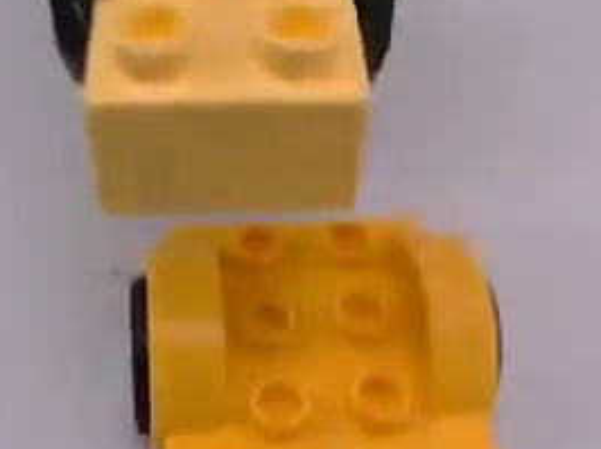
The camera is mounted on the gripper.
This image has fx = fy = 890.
the camera and point (77, 348) less than 0.08 metres apart? Reply YES or NO.
=> NO
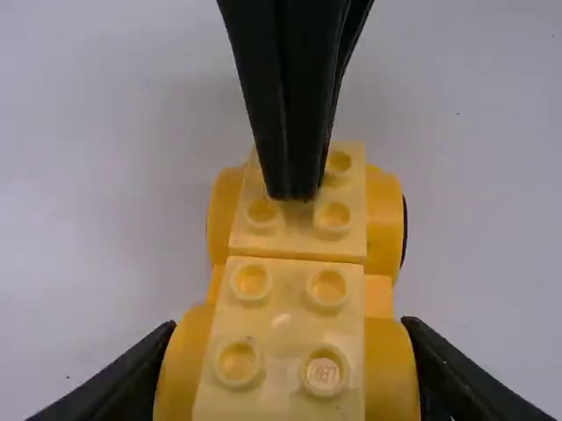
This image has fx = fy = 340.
the camera and point (356, 372) less than 0.1 metres apart? Reply YES or NO.
=> YES
